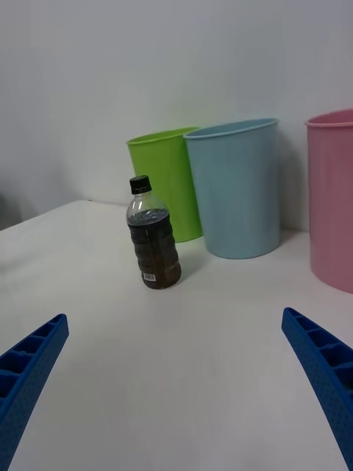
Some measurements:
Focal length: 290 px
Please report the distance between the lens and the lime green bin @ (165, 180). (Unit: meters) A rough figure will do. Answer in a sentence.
From the lens, the lime green bin @ (165, 180) is about 0.57m away.
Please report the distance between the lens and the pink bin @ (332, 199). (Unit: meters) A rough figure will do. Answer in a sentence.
From the lens, the pink bin @ (332, 199) is about 0.36m away.
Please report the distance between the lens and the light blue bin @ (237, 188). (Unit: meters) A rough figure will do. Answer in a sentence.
From the lens, the light blue bin @ (237, 188) is about 0.46m away.
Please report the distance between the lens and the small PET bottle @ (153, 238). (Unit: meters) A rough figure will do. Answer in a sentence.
From the lens, the small PET bottle @ (153, 238) is about 0.44m away.
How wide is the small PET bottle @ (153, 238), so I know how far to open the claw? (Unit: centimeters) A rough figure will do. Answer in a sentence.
A gripper closing on the small PET bottle @ (153, 238) needs an opening of about 6cm.
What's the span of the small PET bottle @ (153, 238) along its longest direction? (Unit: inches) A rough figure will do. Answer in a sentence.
Tip to tip, the small PET bottle @ (153, 238) measures about 7in.
